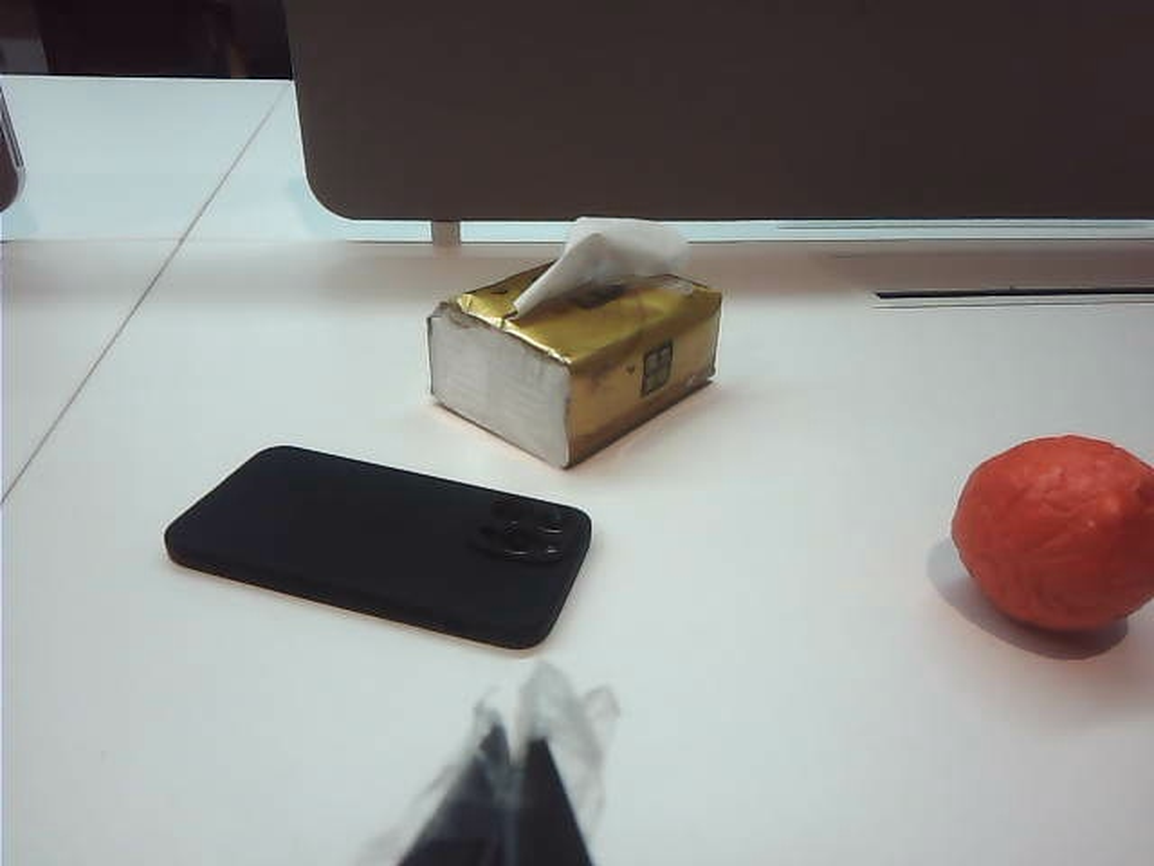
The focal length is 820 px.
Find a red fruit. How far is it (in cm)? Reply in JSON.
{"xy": [1055, 513], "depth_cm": 28.8}
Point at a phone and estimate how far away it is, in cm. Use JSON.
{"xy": [426, 551], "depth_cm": 32.6}
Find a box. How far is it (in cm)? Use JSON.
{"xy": [563, 377], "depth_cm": 37.2}
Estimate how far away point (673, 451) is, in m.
0.418
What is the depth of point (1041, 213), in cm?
74.0
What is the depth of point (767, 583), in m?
0.336
